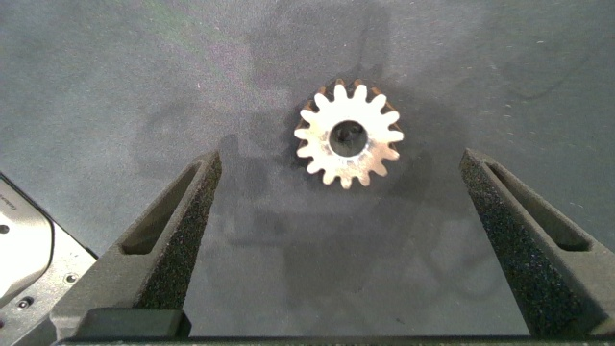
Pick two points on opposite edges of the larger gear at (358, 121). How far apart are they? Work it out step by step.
True size ≈ 3.8 cm
Endpoints: (324, 171), (379, 92)
Apparent size = √((379 - 324)² + (171 - 92)²) = 96 px
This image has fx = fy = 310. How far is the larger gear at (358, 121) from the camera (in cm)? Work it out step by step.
Depth = focal length · true size / apparent size = 310 · 3.8 / 96 = 12.3 cm
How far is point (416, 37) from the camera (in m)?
0.130
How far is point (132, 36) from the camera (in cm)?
13.8
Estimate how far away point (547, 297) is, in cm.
7.6
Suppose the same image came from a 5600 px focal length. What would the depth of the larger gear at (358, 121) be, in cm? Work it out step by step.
Depth = focal length · true size / apparent size = 5600 · 3.8 / 96 = 221.7 cm
